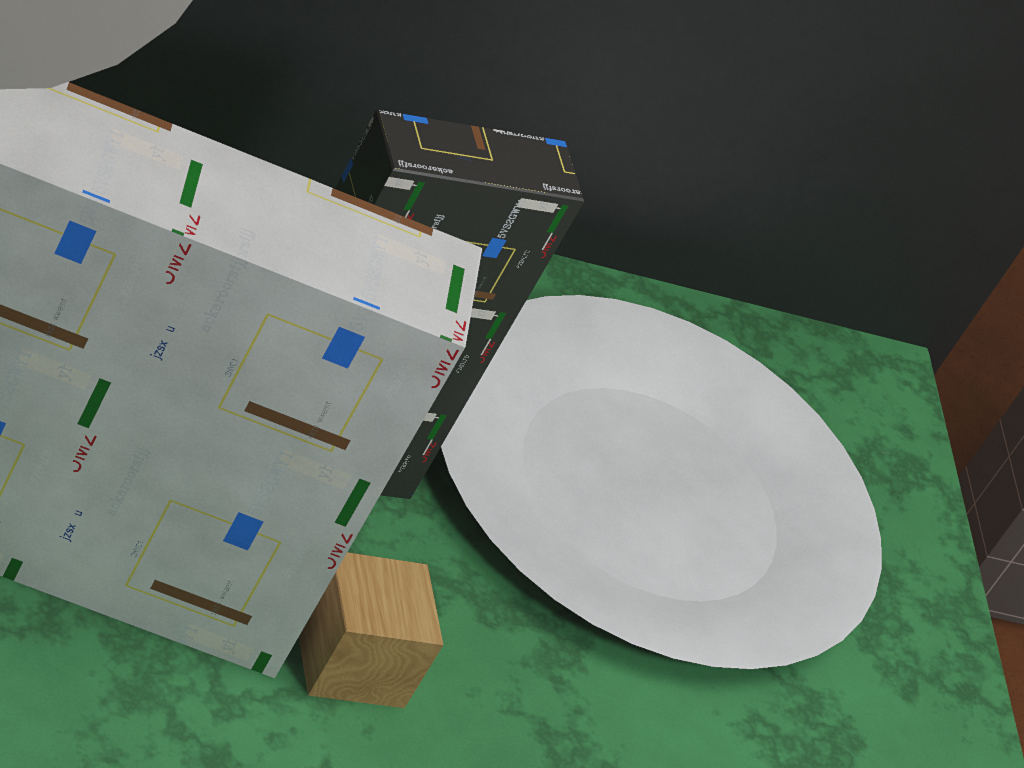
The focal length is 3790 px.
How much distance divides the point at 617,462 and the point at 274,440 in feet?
0.930

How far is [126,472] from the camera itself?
1418 mm

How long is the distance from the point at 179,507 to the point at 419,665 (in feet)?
0.402

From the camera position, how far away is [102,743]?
1.425m

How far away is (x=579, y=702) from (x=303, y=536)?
0.562 ft

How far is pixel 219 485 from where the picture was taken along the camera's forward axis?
1418 mm

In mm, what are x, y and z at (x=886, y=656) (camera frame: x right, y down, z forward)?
(162, 118, 1640)

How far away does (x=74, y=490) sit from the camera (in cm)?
142.7

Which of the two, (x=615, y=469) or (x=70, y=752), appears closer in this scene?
(x=70, y=752)

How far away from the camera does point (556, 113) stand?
167.6 centimetres

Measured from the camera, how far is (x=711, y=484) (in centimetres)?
166.5

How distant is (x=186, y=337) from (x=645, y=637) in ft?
0.939

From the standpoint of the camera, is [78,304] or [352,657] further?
[352,657]

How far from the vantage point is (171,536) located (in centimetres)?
143.8

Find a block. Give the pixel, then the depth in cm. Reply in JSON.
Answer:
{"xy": [372, 632], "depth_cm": 146.4}

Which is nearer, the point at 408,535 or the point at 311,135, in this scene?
the point at 408,535

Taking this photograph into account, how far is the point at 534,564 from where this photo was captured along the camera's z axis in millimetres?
1568

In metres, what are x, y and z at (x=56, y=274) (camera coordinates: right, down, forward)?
(-0.163, -0.039, 1.358)
